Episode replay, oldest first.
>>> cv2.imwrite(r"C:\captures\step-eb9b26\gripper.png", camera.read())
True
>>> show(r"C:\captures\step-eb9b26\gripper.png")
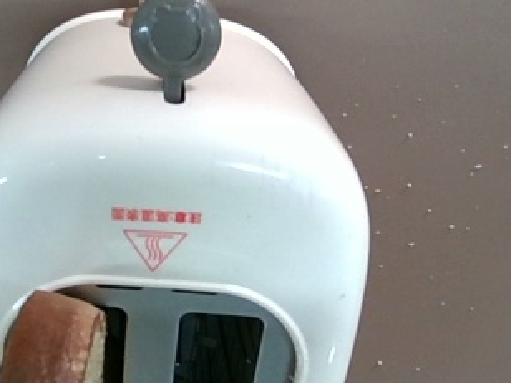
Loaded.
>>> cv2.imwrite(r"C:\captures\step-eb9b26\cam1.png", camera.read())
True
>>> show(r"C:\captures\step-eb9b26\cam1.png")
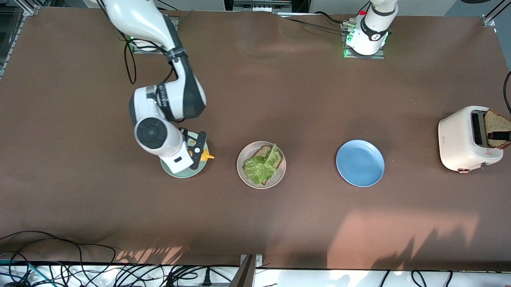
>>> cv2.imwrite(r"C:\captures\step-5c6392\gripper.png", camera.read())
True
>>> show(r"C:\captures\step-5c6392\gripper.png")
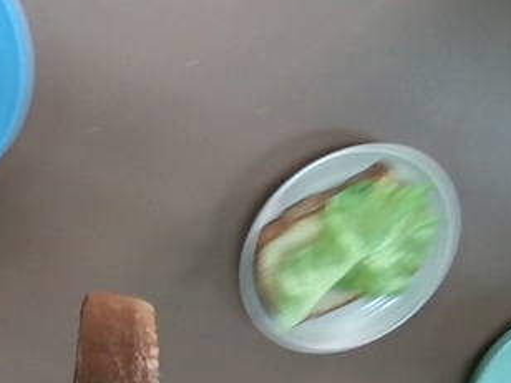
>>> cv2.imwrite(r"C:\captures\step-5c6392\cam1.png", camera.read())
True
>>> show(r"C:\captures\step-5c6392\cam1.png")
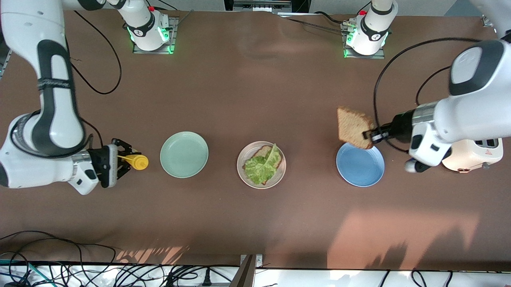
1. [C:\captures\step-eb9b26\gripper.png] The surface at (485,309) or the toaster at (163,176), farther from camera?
The surface at (485,309)
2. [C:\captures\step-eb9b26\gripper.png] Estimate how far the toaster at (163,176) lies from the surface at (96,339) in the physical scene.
1.8 in
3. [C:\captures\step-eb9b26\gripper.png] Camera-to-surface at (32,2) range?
11.6 in
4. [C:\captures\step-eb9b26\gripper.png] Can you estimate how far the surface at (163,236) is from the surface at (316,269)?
1.7 in
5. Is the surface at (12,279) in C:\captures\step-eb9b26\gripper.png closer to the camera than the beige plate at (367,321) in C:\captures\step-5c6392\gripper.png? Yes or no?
Yes
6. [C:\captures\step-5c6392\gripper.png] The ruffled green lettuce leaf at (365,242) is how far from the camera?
22.5 in
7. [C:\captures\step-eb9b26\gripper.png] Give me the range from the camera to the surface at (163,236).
6.7 in
